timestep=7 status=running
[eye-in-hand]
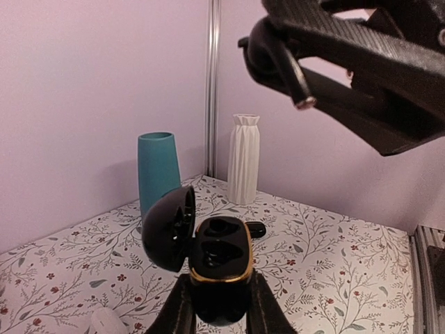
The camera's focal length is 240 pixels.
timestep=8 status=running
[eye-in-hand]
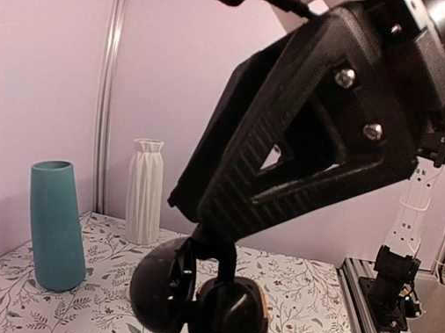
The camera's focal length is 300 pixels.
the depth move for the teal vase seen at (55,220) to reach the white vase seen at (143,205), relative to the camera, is farther
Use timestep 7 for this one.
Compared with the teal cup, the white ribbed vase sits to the right in the photo.
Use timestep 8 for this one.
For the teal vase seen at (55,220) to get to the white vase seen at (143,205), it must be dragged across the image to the right.
